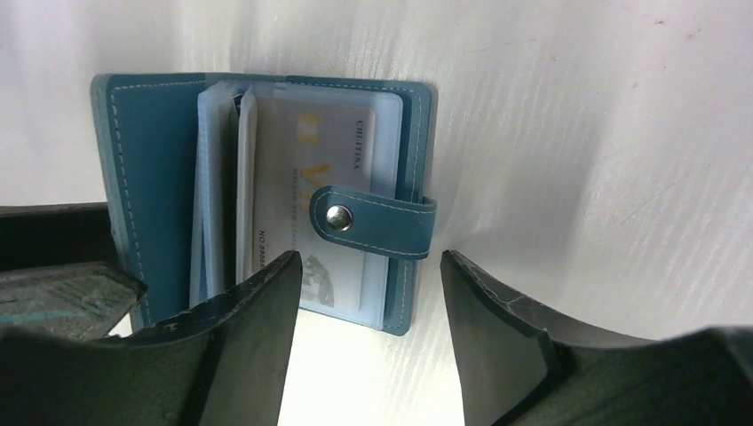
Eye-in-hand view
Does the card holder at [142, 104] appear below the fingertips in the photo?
nope
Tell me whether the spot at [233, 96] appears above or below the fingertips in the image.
above
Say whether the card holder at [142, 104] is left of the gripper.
yep
